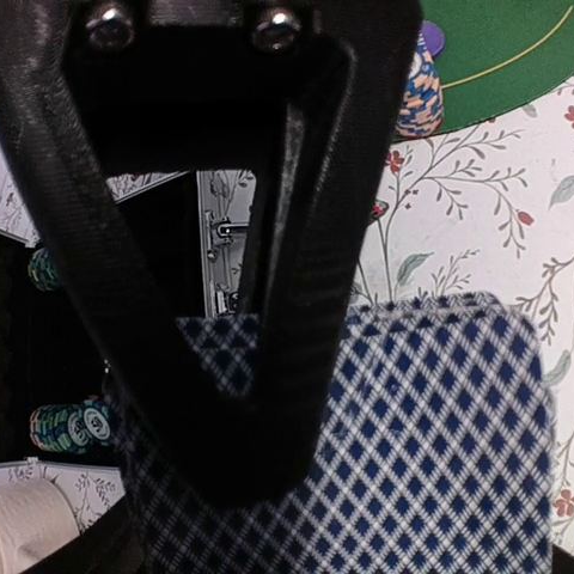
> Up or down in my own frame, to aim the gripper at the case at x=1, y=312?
Go down.
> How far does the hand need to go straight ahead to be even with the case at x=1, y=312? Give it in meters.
0.183m.
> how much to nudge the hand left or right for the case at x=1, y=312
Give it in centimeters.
About 26.9cm left.
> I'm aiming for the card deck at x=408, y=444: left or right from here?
Right, as far as I can tell.
